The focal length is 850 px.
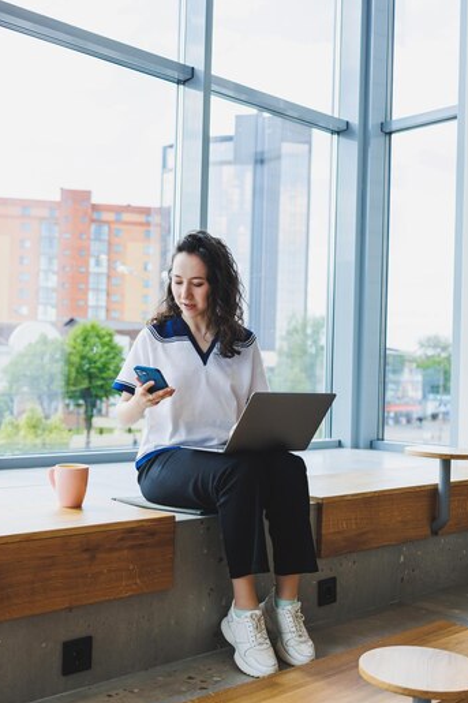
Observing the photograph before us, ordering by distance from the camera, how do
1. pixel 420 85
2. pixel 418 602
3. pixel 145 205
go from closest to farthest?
pixel 418 602 → pixel 145 205 → pixel 420 85

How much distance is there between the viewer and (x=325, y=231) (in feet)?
17.2

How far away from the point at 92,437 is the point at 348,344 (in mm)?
1817

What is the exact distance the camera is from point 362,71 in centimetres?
515

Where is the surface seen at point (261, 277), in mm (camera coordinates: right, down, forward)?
(155, -417, 4820)

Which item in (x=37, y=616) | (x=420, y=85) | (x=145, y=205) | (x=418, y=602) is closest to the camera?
(x=37, y=616)

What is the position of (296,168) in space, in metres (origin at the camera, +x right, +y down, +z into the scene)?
(0.37, -1.09, 5.05)

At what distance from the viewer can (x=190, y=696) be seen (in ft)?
6.82

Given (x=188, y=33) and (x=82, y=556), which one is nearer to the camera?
(x=82, y=556)

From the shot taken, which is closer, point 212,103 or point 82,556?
point 82,556

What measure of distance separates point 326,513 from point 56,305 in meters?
1.77

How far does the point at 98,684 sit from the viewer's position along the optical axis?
84.5 inches

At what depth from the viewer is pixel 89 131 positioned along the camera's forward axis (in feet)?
13.2

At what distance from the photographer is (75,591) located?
2063mm

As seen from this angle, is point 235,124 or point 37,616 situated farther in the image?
point 235,124

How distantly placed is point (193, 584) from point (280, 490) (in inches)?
15.1

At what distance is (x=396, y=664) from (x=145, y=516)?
2.62 feet

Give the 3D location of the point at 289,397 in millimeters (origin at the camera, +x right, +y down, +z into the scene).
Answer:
(148, 123, 2257)

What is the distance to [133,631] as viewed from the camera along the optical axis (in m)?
2.24

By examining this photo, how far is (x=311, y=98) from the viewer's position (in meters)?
5.09

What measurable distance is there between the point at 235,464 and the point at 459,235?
274 cm

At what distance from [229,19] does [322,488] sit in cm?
282

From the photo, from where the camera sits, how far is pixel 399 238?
5144 mm
